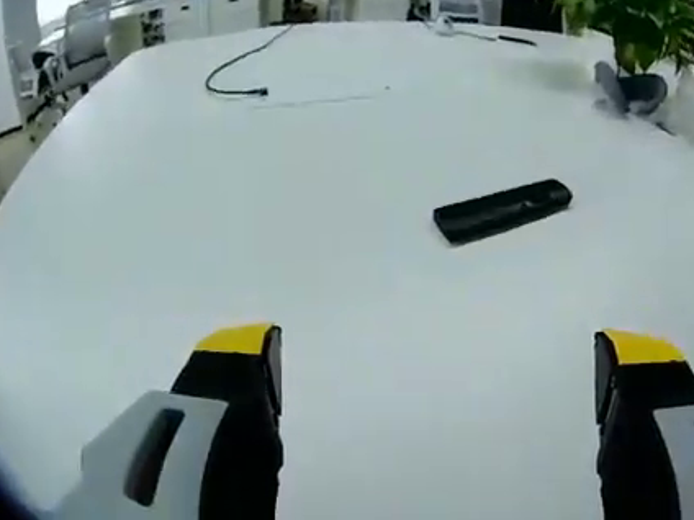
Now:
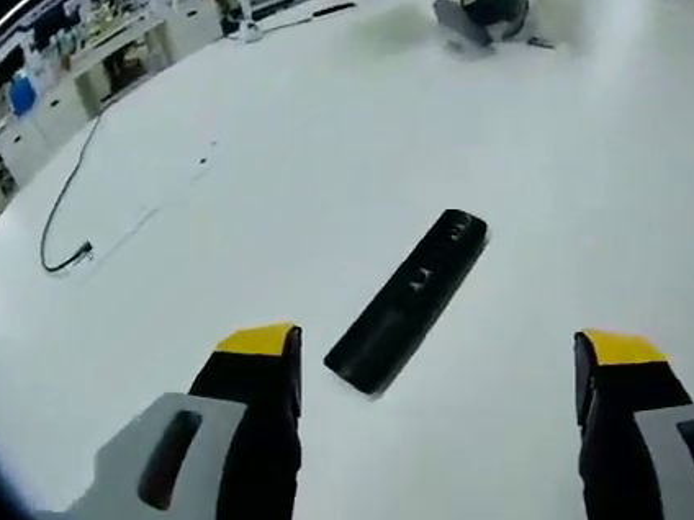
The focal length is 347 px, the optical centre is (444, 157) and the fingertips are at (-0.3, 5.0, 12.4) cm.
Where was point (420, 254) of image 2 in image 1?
[525, 191]
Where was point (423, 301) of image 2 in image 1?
[514, 213]
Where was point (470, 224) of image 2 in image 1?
[564, 194]
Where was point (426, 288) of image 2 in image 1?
[518, 211]
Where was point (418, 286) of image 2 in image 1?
[514, 205]
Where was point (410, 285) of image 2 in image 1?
[510, 202]
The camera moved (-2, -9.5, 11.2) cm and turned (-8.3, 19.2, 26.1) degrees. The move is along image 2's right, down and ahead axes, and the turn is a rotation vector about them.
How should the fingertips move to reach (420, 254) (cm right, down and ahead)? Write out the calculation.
In image 1: (525, 191)
Lens distortion: small
Corrected for the turn = (525, 191) rotated by (8.3, -19.2, -26.1) degrees = (406, 129)
Shift in y = 129 - 254 = -125 px
Pixels from centre = 129 - 157 = -28 px
Depth = (focal length * move down - pixels from centre * move ahead) / shift = (347 * (-9.5) - (-28) * 11.2) / (-125) = (-3296.5 - (-313.6)) / (-125) = -2982.9 / (-125) = 23.9 cm
Right of the camera: about -1.7 cm
Down from the camera: about 6.9 cm
Offset = (right, down, depth) - fingertips = (-1.7, 6.9, 23.9) - (-0.3, 5.0, 12.4) = (-1.4, 1.9, 11.5) cm
Is that point where the fingertips would close? no
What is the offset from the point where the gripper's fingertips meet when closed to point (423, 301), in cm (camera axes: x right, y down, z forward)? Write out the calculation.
In image 1: (514, 213)
Lens distortion: small
Corrected for the turn = (514, 213) rotated by (8.3, -19.2, -26.1) degrees = (406, 153)
Shift in y = 153 - 301 = -148 px
Pixels from centre = 153 - 157 = -4 px
Depth = (focal length * move down - pixels from centre * move ahead) / shift = (347 * (-9.5) - (-4) * 11.2) / (-148) = (-3296.5 - (-44.8)) / (-148) = -3251.7 / (-148) = 22.0 cm
Right of the camera: about -1.4 cm
Down from the camera: about 9.7 cm
Offset = (right, down, depth) - fingertips = (-1.4, 9.7, 22.0) - (-0.3, 5.0, 12.4) = (-1.1, 4.7, 9.6) cm
Is that point where the fingertips would close? no
